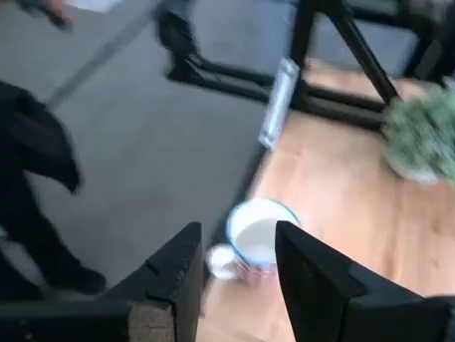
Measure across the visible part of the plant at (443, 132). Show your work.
Actual size ≈ 13.1 cm
Endpoints: (443, 88), (443, 179)
Size in pixels = 179 − 88 = 91 px
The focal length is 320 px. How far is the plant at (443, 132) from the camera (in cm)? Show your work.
Depth = focal length × actual size / size in pixels = 320 × 13.1 / 91 = 46.1 cm
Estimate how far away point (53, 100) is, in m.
2.081
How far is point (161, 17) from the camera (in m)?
0.606
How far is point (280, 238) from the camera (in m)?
0.098
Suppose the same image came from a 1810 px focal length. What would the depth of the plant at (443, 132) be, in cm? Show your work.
Depth = focal length × actual size / size in pixels = 1810 × 13.1 / 91 = 260.6 cm
